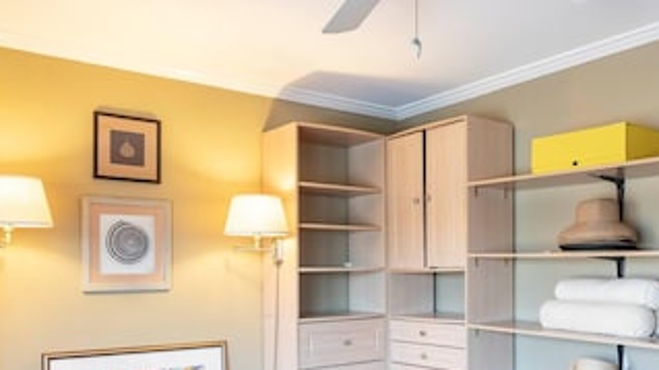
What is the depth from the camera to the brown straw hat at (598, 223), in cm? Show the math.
Edges: (557, 237), (639, 236)
Real size across the view ≈ 35.9 cm
Size in pixels = sqrt((639 - 557)^2 + (237 - 236)^2) = 82 px
Focal length ≈ 640 px
Depth = focal length * real size / size in pixels = 640 * 35.9 / 82 = 280.2 cm
